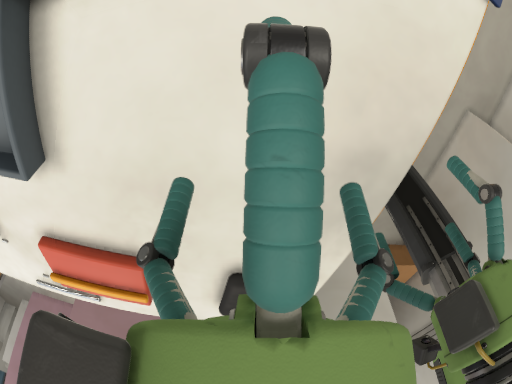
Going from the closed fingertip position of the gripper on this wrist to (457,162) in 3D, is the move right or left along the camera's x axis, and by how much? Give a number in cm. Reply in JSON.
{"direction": "right", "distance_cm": 15.4}

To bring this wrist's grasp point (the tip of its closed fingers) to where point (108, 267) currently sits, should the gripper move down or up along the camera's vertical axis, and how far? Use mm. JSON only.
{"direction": "down", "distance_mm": 140}

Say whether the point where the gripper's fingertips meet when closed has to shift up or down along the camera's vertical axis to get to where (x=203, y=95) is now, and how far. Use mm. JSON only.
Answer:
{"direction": "up", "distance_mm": 64}

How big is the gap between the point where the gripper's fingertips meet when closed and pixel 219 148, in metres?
0.135

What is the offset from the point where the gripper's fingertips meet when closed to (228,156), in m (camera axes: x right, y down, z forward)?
(-0.035, -0.013, 0.133)

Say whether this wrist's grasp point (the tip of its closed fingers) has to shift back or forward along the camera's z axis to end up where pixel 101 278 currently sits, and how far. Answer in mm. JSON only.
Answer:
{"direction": "forward", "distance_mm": 238}

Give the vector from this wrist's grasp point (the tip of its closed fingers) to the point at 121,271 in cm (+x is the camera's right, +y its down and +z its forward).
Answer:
(-21.6, 14.6, 22.2)

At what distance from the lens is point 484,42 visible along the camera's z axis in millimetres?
862

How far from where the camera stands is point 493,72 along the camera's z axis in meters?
0.969

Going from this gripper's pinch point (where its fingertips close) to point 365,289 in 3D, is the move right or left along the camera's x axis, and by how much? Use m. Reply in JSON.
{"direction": "right", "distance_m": 0.040}

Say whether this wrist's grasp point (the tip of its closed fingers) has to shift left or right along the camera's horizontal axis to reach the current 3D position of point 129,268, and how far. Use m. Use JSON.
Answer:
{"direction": "left", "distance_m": 0.198}

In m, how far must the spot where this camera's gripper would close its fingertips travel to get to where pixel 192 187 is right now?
0.052

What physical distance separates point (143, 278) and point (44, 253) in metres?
0.186

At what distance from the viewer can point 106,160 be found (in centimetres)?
25.3

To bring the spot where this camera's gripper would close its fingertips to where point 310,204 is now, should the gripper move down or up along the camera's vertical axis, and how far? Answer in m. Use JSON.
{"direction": "down", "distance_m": 0.025}

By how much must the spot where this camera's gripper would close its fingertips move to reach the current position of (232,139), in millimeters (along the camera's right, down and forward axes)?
(-30, -28, 120)

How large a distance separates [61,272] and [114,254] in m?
0.142

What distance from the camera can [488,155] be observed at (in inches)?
39.16

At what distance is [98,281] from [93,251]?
7.3cm

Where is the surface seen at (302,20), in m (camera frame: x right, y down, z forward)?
(0.038, -0.141, 0.178)
